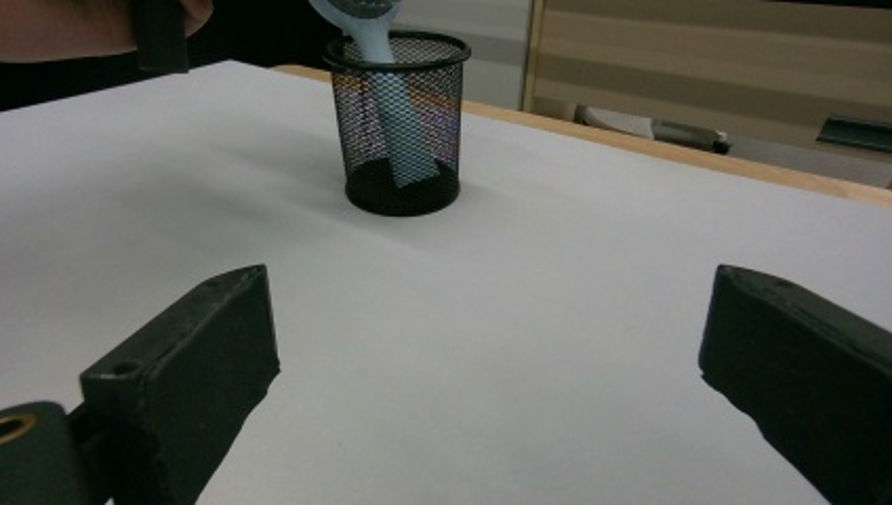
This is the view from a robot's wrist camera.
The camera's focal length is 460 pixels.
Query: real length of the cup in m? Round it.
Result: 0.12 m
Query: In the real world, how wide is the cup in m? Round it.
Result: 0.08 m
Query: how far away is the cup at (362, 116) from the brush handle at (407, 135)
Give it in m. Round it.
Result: 0.03 m
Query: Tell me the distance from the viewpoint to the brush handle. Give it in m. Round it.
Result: 0.27 m
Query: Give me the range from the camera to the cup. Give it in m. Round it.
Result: 0.27 m
